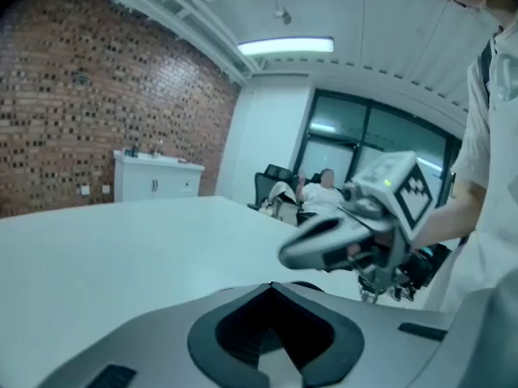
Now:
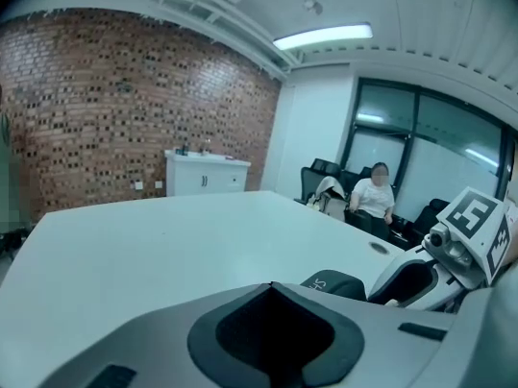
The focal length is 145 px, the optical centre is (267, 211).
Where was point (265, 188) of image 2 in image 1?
[219, 193]
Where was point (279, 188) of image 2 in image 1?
[233, 194]
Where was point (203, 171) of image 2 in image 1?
[153, 174]
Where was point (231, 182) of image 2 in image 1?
[183, 187]
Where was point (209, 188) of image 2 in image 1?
[160, 193]
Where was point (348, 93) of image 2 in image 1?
[304, 103]
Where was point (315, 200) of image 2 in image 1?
[268, 204]
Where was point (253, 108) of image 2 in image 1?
[209, 110]
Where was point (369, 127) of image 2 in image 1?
[321, 136]
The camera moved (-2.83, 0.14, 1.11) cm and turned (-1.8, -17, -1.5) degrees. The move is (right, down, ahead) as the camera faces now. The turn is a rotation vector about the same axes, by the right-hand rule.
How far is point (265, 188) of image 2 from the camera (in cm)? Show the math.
Match in image 1: (219, 193)
Lens distortion: small
Corrected for the turn = (219, 193) rotated by (1.8, 17, 1.5) degrees = (264, 189)
Shift in x = 264 − 265 = -1 px, too small to triangulate
Depth by eye ≈ 287.8 cm
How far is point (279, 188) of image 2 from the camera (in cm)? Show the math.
Match in image 1: (233, 194)
Lens distortion: small
Corrected for the turn = (233, 194) rotated by (1.8, 17, 1.5) degrees = (277, 189)
Shift in x = 277 − 279 = -2 px, too small to triangulate
Depth by eye ≈ 265.9 cm
